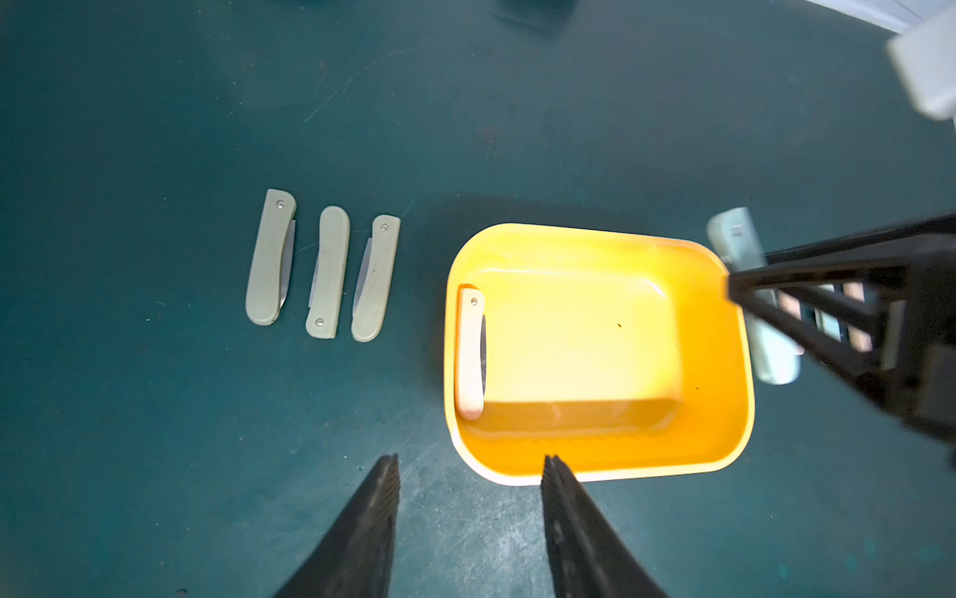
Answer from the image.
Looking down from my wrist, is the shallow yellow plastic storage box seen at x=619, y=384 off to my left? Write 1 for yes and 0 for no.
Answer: 0
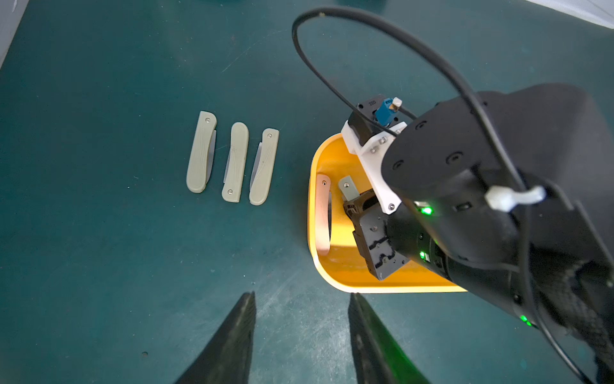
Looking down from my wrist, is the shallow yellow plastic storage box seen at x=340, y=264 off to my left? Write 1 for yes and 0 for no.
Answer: 0
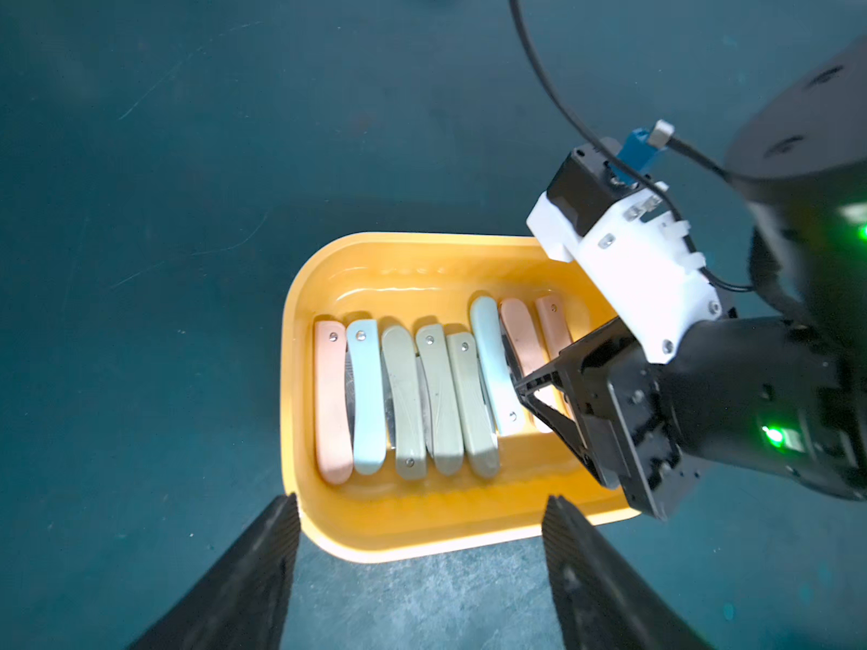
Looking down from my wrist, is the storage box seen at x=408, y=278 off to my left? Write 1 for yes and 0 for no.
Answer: 1
